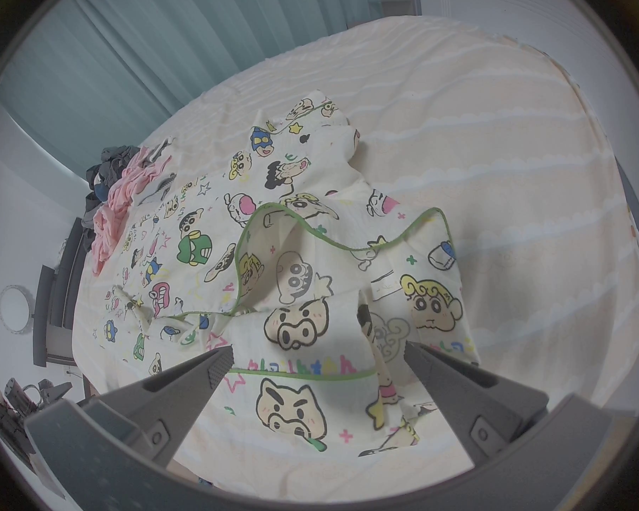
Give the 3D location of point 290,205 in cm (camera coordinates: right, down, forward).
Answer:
(-1.8, -3.1, 11.3)

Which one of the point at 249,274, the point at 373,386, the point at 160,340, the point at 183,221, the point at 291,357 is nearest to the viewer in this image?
the point at 373,386

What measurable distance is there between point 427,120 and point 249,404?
340 millimetres

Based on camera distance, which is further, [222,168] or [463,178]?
[222,168]

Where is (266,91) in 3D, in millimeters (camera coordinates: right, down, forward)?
(-137, -434, 373)

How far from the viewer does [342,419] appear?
0.253 feet

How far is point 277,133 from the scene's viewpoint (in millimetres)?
251

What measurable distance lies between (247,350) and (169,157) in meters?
0.602

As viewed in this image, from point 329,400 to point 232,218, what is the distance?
0.697 feet

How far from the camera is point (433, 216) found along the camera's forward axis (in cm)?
14.4

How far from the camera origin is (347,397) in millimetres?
81

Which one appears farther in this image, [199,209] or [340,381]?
[199,209]

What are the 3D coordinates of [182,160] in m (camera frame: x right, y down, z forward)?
(-0.316, -0.223, 0.331)

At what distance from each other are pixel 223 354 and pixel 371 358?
0.075 m

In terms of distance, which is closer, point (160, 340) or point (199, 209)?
point (160, 340)

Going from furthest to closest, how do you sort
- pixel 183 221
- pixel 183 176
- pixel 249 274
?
pixel 183 176, pixel 183 221, pixel 249 274

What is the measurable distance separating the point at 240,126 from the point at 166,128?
0.861m

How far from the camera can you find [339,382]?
0.282ft

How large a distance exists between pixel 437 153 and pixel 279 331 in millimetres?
228

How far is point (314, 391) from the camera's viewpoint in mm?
91

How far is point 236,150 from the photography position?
0.919ft

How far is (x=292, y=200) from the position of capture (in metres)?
0.119

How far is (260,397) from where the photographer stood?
10.4cm
